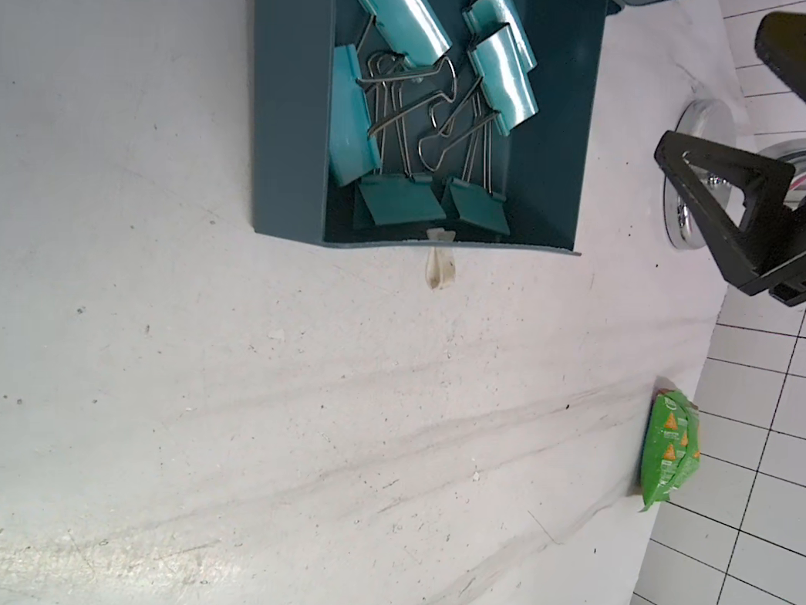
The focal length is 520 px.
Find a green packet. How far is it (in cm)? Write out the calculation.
Pixel: (672, 453)
Edge pixels: (666, 500), (677, 389)
Apparent span = √((677 − 666)² + (500 − 389)²) = 112 px
Real span ≈ 13.6 cm
Distance = focal length × real span ÷ apparent span = 520 × 13.6 ÷ 112 = 63.1 cm
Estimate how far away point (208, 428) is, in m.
0.244
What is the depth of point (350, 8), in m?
0.250
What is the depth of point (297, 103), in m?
0.200
